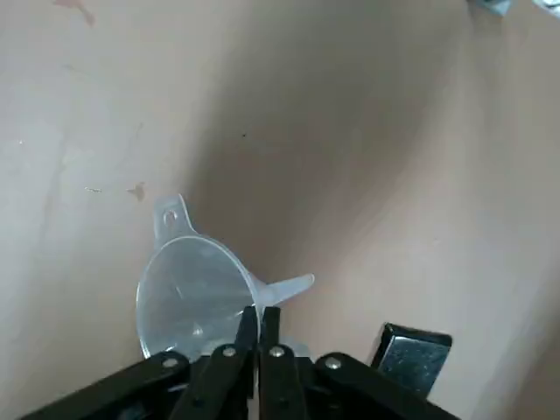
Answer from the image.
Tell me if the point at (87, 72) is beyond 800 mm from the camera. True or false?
False
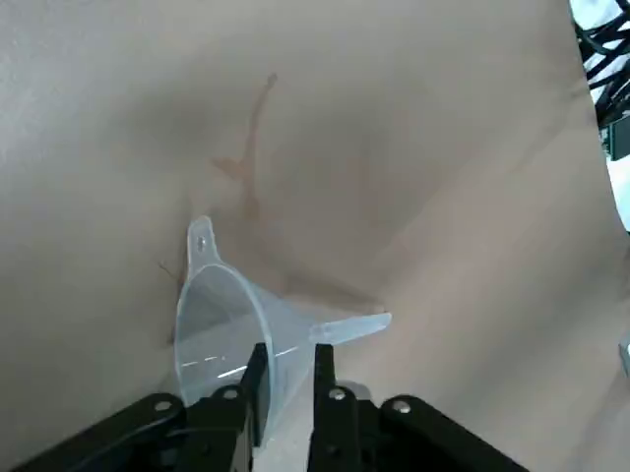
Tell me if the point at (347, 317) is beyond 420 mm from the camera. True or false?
False
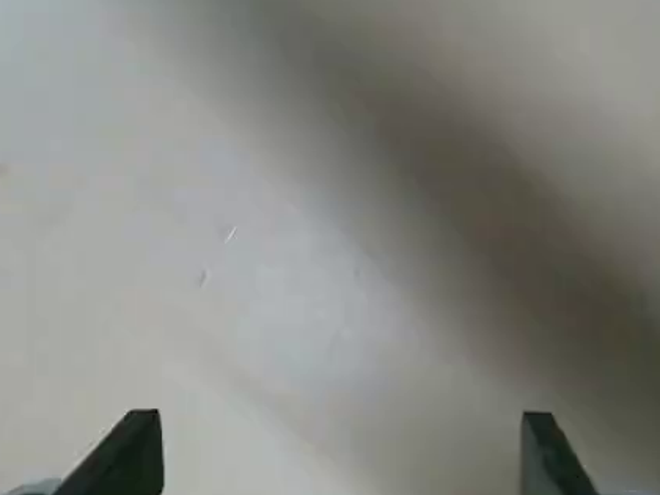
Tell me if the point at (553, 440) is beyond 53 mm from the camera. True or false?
True
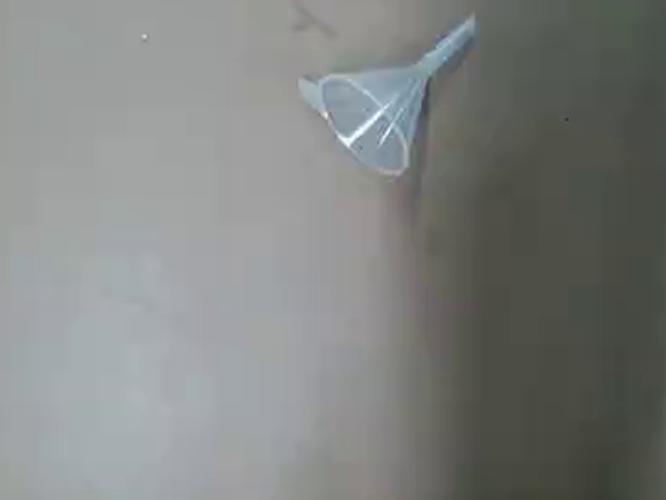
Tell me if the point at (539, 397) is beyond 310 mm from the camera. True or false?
True
